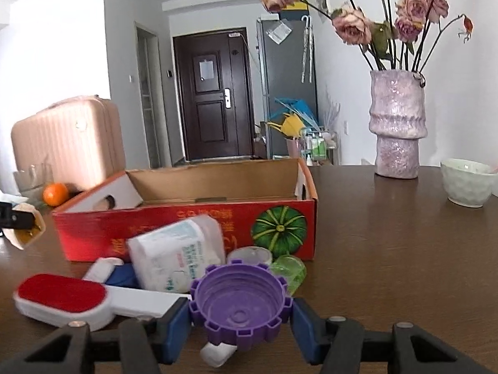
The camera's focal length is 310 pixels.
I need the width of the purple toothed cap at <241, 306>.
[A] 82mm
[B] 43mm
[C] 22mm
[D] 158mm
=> B
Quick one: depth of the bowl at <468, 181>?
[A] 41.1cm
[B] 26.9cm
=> A
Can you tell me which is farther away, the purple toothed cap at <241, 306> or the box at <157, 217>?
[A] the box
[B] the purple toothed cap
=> A
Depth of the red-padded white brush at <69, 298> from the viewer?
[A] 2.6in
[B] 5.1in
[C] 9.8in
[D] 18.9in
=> C
